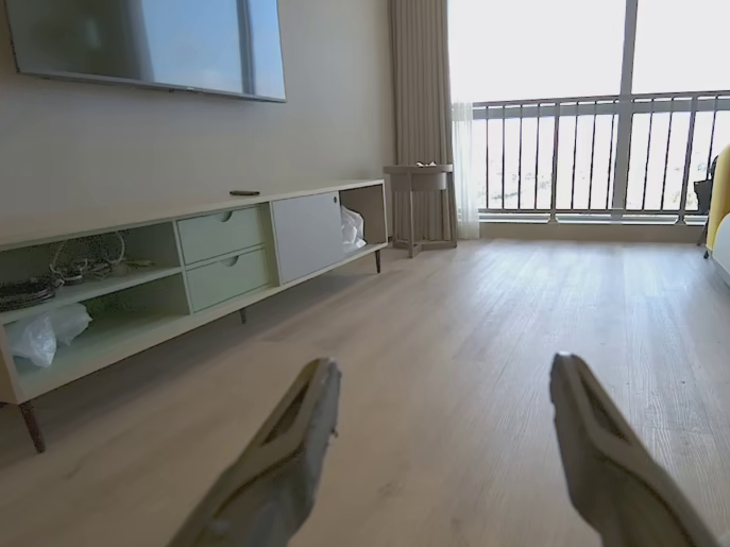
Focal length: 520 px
> Measure how far the spot at pixel (254, 40) and the low cabinet at (186, 265) are from each other. Use cm. Roughly is fine.
112 cm.
> is the low cabinet at (186, 265) behind the spot at pixel (355, 238) depth-wise
No.
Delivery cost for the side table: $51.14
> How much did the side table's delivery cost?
$51.14
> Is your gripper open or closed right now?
It's open.
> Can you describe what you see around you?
I'm in a bright room with a wood-look floor, facing a large window with a railing outside it. Along the left wall there's a long, low cabinet with shelves and drawers, and a screen is mounted above it. A small round side table stands by the curtain in the far corner.
> How far is the spot at pixel (535, 154) from where the picture was taken? Use cm. Roughly is fine.
341 cm.
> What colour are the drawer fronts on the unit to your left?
Pale green.
